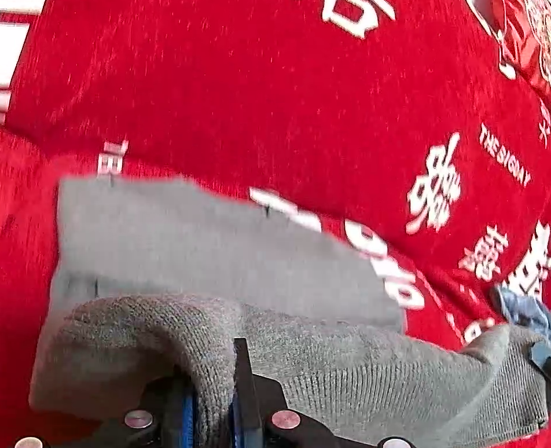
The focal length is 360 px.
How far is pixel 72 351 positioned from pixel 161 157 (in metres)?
0.397

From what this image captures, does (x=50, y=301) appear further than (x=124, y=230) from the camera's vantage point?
No

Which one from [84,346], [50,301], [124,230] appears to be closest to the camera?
[84,346]

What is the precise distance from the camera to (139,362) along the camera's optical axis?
0.109 metres

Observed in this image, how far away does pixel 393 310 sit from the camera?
439mm

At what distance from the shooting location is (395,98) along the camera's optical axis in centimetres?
53.7

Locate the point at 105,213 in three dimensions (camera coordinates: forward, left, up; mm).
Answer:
(325, 168, 13)

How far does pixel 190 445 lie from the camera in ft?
0.237

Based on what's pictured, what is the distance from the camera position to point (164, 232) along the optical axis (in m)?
0.350

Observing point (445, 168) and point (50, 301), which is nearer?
point (50, 301)

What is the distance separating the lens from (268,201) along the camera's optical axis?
553mm

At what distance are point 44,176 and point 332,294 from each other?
0.390 m

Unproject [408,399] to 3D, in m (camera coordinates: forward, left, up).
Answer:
(0.164, -0.074, -0.089)

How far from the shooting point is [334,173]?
0.558m

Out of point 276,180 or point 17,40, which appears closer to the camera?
point 17,40

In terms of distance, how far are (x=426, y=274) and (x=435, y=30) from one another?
520mm

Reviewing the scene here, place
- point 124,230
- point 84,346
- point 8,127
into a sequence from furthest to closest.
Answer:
1. point 8,127
2. point 124,230
3. point 84,346

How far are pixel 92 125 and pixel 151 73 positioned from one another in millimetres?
107

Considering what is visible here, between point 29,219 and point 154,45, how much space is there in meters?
0.260

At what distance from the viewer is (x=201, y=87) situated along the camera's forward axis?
1.404 feet

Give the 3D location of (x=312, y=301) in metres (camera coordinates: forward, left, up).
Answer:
(0.385, -0.042, -0.084)

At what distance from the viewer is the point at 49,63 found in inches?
13.97

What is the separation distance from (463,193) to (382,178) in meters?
0.273
